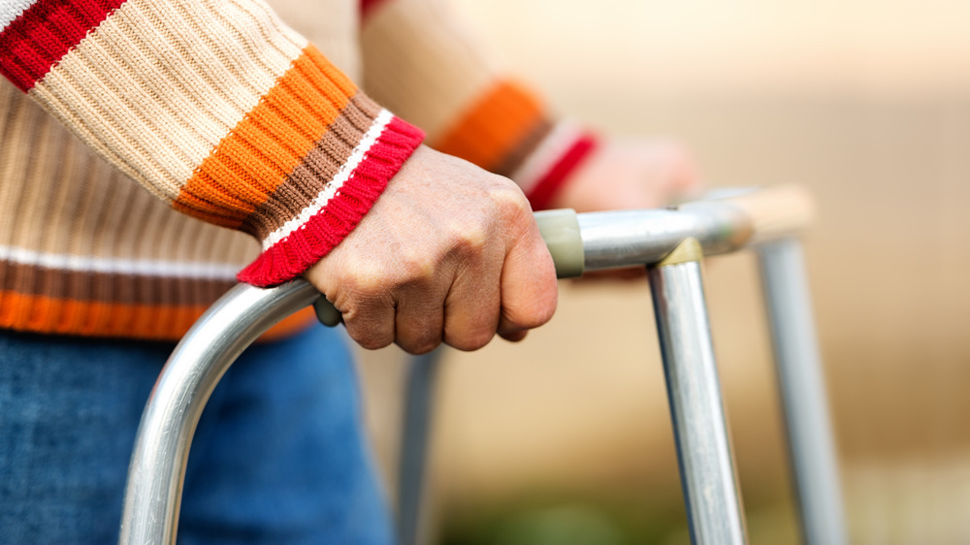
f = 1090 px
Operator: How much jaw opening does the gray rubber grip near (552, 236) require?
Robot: roughly 31 mm
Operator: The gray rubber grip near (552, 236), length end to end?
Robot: Somewhere around 124 mm.
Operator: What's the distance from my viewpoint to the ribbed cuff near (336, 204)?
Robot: The depth is 465 mm.
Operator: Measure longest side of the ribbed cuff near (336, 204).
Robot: It's 95 mm long.
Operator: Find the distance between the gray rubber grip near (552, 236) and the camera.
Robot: Roughly 495 mm from the viewpoint.
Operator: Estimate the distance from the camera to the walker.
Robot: About 494 mm from the camera.
